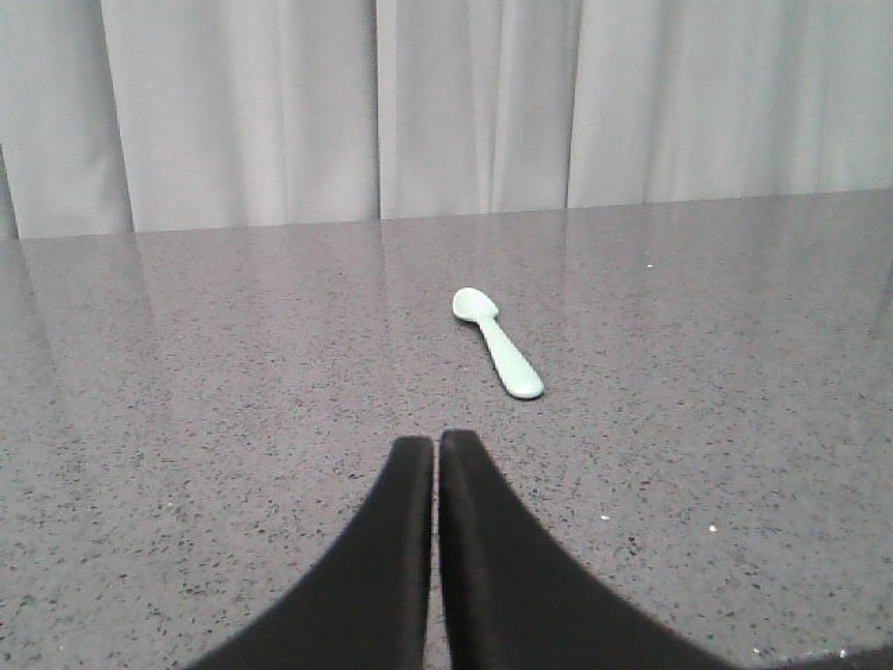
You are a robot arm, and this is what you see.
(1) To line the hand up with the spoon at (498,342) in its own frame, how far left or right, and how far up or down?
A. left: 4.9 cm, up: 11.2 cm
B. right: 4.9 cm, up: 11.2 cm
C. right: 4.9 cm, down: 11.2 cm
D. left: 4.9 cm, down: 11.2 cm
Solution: C
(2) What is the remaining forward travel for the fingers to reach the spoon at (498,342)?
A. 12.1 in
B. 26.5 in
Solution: A
